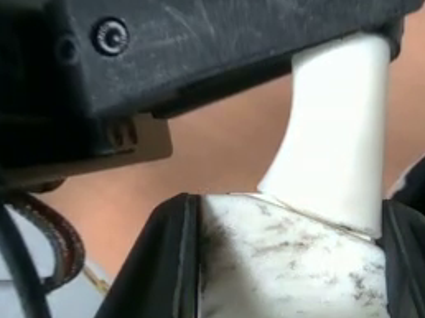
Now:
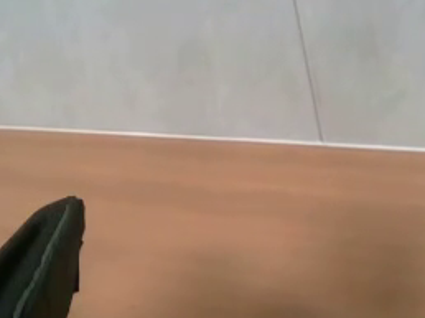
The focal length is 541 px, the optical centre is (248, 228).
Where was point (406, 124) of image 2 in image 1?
out of view
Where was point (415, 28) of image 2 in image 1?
out of view
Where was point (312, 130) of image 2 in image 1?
out of view
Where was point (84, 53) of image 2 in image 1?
out of view
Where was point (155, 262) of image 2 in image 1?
[417, 80]
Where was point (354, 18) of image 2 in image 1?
out of view
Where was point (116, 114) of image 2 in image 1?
out of view
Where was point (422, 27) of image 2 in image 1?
out of view
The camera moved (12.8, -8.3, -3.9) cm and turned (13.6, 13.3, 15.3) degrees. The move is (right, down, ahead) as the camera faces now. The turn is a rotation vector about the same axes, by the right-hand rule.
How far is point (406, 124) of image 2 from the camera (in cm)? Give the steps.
Match in image 1: out of view, so can't triangulate
Depth ≈ 71.2 cm
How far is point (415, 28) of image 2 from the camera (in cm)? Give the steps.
Match in image 1: out of view, so can't triangulate
Depth ≈ 61.2 cm
